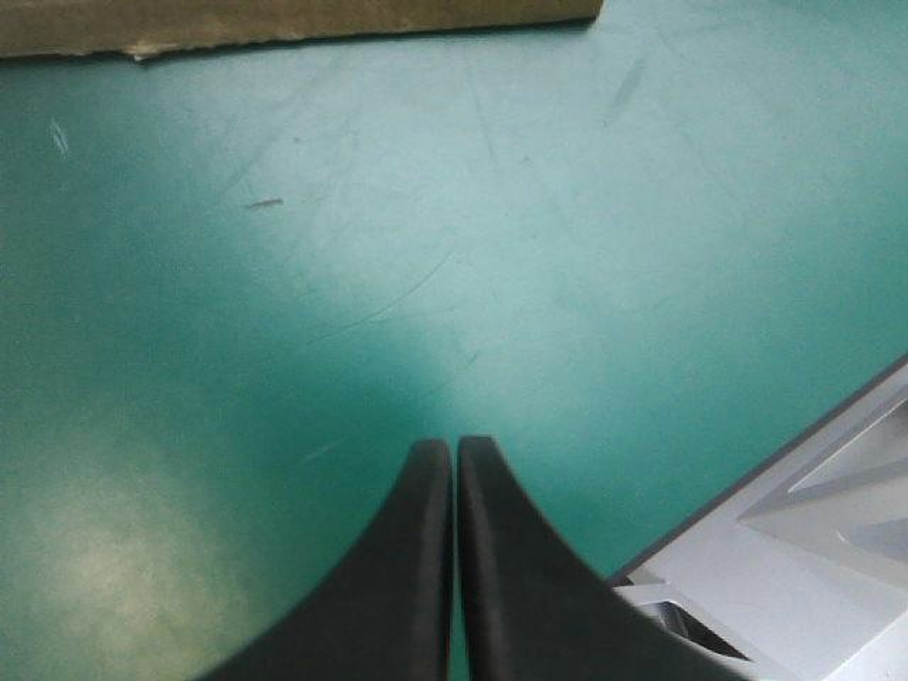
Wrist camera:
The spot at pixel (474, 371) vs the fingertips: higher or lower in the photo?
Higher.
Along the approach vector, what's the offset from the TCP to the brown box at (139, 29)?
3.6 in.
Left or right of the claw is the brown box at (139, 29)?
Left!
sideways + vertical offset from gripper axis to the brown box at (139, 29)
Left: 3.1 in / up: 2.9 in.
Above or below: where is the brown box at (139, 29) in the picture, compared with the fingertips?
Above.
